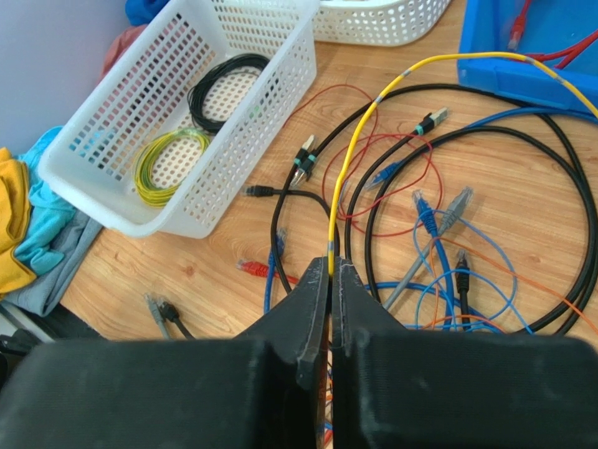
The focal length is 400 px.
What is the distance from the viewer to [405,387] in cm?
3.1

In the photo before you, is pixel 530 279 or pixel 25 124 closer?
pixel 530 279

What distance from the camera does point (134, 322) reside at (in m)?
0.493

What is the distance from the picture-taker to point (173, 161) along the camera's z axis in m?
0.585

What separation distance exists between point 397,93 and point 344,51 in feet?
0.408

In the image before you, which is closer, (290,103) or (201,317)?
(201,317)

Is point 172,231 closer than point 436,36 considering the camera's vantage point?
Yes

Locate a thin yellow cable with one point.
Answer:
(460, 56)

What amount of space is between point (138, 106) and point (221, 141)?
0.248 m

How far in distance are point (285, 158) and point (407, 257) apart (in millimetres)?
207

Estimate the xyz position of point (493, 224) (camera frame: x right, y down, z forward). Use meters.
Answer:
(0.183, 0.000, 0.364)

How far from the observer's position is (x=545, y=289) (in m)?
0.320

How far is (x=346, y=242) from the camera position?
0.413 m

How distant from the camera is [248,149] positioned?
478 millimetres

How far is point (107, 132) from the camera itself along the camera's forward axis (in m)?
0.574

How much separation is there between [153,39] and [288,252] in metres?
0.375

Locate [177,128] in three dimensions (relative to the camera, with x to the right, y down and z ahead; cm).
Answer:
(-18.1, -14.5, 61.8)

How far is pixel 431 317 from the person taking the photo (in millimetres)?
351
